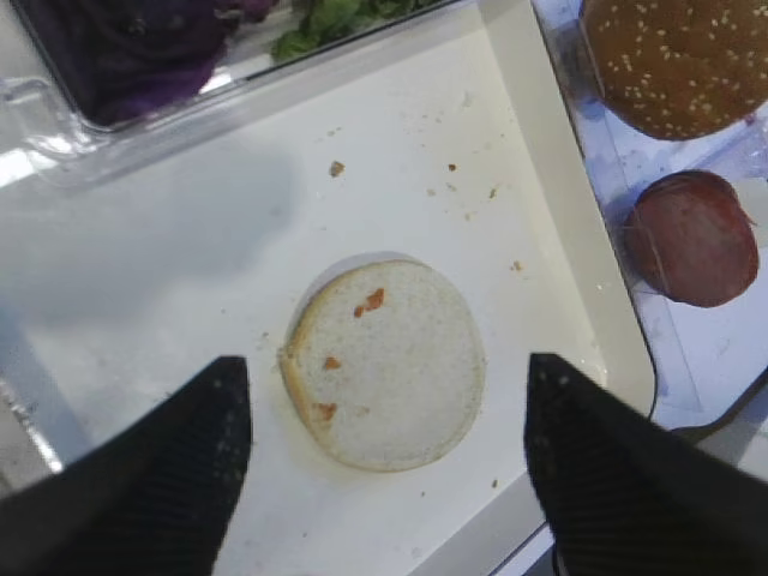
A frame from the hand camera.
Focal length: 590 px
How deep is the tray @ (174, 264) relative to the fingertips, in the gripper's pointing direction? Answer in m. 0.098m
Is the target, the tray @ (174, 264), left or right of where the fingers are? Left
